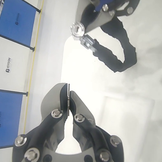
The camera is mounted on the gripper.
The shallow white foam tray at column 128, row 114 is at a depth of 0.3 m.
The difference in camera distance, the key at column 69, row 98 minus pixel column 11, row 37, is -2.5 m.
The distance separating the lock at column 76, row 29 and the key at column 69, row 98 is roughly 0.1 m.
